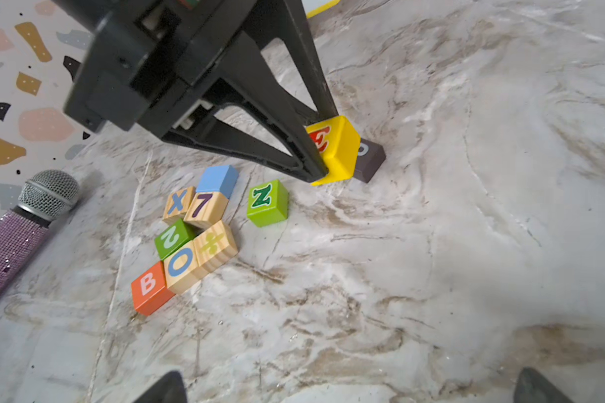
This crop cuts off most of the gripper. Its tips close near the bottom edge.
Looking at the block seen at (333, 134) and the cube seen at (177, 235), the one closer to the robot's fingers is the block.
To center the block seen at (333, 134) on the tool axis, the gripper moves 1.1 cm to the left and 3.6 cm up.
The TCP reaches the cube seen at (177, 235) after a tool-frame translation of 15.5 cm to the left, 7.1 cm down and 18.5 cm forward.
